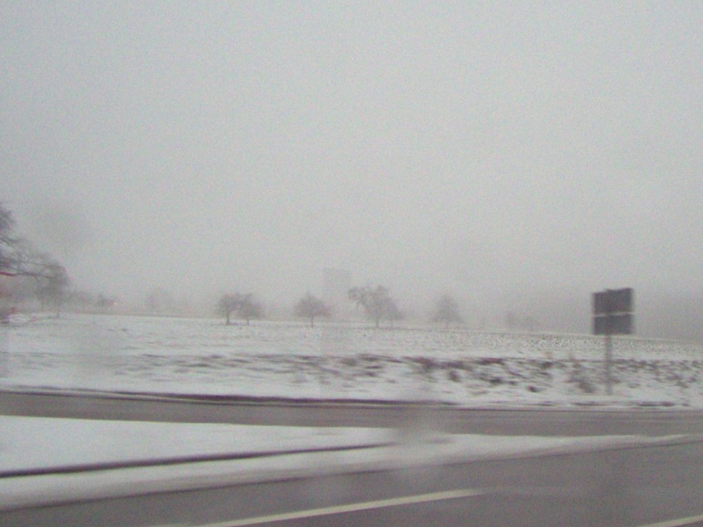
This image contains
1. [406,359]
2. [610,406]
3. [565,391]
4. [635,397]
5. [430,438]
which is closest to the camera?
[430,438]

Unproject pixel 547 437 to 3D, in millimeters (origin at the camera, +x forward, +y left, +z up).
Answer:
(9962, -2980, -2530)

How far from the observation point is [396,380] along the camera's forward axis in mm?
19668

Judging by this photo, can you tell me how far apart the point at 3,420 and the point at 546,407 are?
39.8ft

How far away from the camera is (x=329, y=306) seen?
9449mm

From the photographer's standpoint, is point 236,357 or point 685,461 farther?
point 236,357

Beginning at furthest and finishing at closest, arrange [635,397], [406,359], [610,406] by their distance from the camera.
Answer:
[406,359], [635,397], [610,406]

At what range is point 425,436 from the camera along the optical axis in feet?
31.2

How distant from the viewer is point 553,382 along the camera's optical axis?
69.6 ft

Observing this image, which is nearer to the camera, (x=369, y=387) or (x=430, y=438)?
(x=430, y=438)

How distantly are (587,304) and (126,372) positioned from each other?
14.2m

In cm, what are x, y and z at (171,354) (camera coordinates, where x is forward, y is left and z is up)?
(2043, 527, -261)

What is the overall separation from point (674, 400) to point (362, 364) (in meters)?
8.88

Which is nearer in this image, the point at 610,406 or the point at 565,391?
the point at 610,406

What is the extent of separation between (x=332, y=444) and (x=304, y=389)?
7.66m

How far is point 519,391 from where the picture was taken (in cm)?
1715

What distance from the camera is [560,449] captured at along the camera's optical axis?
938cm

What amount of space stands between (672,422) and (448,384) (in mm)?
7823

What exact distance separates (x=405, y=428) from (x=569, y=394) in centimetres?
892

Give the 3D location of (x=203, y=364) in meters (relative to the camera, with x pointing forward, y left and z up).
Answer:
(19.91, 4.24, -2.81)

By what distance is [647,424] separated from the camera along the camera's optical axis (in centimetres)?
1208

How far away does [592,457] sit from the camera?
8.66 meters

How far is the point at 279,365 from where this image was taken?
19837mm
